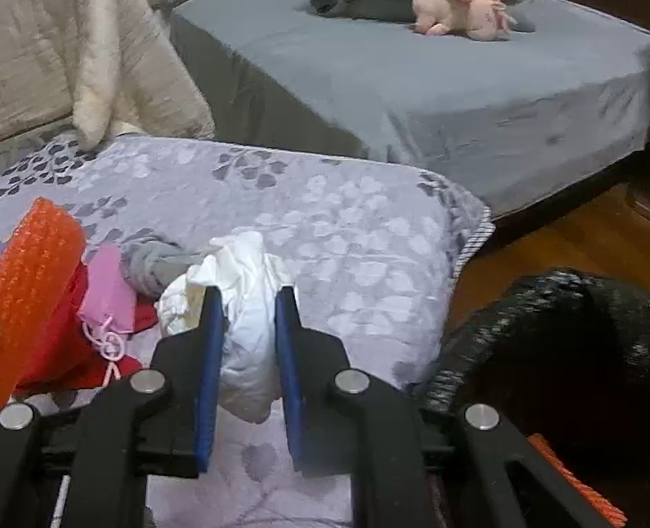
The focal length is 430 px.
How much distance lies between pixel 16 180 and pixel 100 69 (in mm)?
193

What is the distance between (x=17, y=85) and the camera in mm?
465

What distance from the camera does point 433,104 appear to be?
705 millimetres

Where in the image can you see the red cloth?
[69,332]

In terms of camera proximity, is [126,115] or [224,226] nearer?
[224,226]

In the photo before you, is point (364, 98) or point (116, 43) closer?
point (116, 43)

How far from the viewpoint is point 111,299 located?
0.917 ft

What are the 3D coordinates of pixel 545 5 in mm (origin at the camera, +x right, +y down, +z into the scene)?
(1090, -1107, 1519)

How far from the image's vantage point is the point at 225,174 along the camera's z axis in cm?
44.7

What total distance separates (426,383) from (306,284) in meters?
0.13

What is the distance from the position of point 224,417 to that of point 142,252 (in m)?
0.14

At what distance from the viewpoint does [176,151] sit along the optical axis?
18.95 inches

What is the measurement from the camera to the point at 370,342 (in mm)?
286

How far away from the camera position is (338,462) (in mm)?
73

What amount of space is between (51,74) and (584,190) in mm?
1431

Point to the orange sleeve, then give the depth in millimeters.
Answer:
[16, 319], 148 millimeters

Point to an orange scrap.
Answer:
(586, 489)

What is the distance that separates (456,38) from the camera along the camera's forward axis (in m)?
1.04

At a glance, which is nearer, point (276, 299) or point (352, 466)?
point (352, 466)

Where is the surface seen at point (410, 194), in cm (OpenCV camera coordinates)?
(8.4, -6.5, 40.7)
